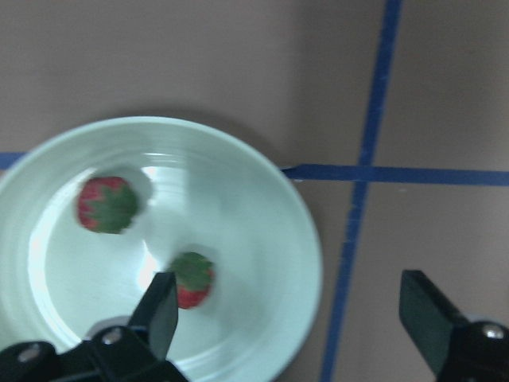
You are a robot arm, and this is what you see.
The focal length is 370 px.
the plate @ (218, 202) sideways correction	4 cm left
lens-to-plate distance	22 cm
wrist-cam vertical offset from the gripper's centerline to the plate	2 cm up
